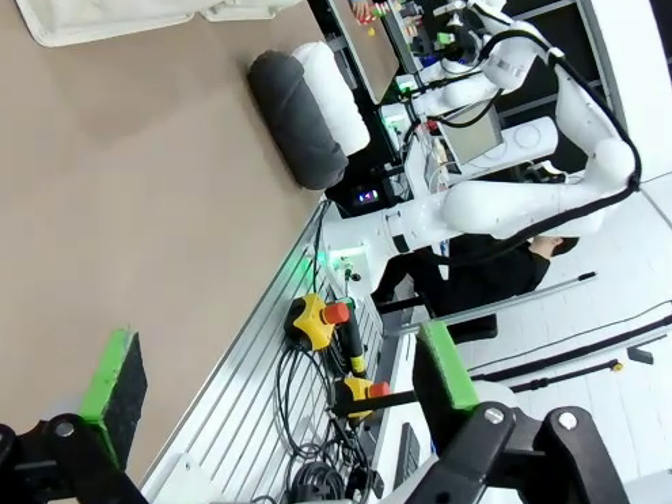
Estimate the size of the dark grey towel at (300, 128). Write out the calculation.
True size ~ 20.9 cm
Opposite edges: (265, 55), (329, 187)
Apparent size = sqrt((329 - 265)**2 + (187 - 55)**2) = 147 px
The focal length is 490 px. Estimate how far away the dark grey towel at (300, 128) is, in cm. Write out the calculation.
Distance from the camera = focal length * true size / apparent size = 490 * 20.9 / 147 = 69.7 cm
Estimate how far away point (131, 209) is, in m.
0.410
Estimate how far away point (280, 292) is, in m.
0.885
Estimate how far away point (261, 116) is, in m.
0.692
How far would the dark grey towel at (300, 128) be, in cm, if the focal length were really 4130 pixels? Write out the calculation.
Distance from the camera = focal length * true size / apparent size = 4130 * 20.9 / 147 = 587.2 cm
